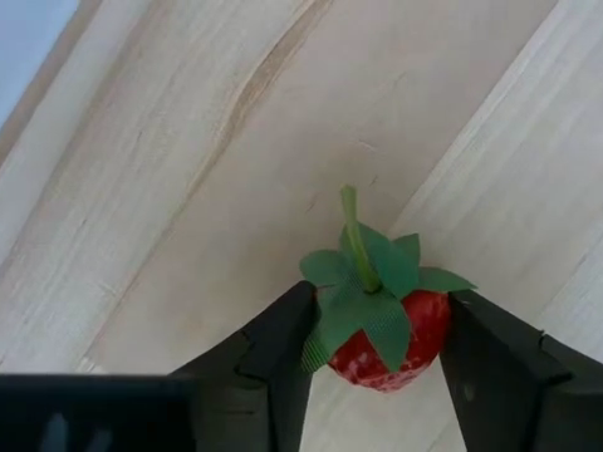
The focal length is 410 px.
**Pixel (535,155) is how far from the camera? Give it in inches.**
3.9 inches

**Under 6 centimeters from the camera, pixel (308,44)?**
No

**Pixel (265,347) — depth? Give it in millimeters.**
68 millimeters

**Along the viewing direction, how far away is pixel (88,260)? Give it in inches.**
4.5 inches

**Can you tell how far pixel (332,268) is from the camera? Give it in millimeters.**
102 millimeters

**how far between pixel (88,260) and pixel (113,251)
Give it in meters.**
0.008 meters

